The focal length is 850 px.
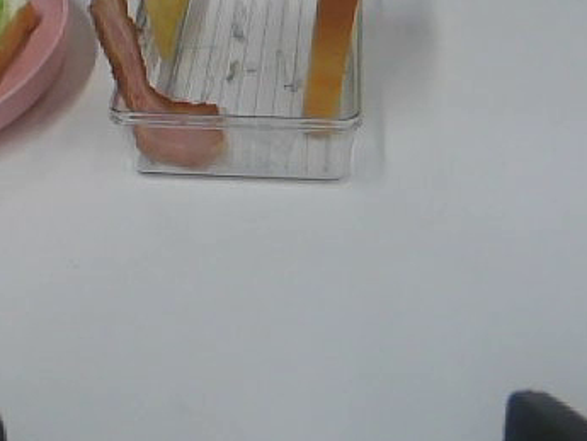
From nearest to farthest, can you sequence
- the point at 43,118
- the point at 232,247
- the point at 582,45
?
the point at 232,247 < the point at 43,118 < the point at 582,45

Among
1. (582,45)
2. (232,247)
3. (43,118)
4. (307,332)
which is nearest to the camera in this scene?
(307,332)

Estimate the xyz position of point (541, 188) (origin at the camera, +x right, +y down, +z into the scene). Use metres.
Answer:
(0.134, -0.017, 0.472)

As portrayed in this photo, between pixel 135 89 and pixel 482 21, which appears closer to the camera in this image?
pixel 135 89

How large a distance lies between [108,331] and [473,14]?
0.33 m

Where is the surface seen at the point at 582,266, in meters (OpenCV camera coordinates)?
(0.144, 0.023, 0.437)

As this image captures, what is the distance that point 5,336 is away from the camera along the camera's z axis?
0.41 m

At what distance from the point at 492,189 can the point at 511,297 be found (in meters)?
0.07

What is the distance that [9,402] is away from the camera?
1.255 feet

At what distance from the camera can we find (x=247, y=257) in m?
0.44

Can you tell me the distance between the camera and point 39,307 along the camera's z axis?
418 mm

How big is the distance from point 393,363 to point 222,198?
0.14 m

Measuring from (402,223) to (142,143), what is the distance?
14.7cm

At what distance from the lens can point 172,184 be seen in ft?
1.55

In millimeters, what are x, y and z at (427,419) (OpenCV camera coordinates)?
(59, 88, 380)

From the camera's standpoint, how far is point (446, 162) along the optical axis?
19.08 inches

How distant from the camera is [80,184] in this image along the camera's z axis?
0.47 metres

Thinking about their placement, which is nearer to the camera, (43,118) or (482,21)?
(43,118)

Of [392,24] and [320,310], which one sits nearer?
[320,310]

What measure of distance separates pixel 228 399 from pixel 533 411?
0.29 metres

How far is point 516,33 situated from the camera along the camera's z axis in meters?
0.56

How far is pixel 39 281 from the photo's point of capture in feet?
1.40

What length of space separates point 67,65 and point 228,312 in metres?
0.22
